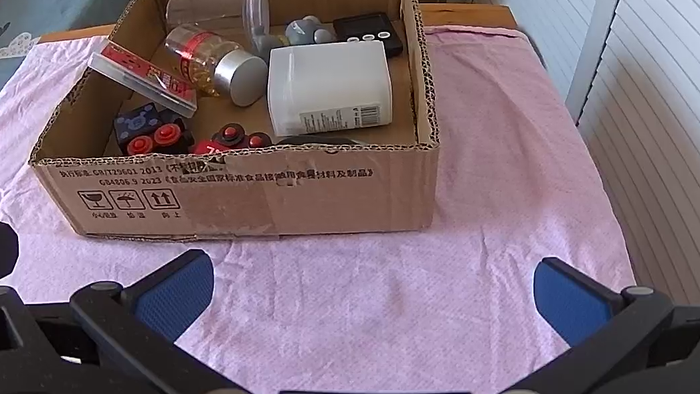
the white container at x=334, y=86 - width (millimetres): 84
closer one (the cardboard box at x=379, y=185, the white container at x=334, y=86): cardboard box
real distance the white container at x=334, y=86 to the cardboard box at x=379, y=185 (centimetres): 8.8
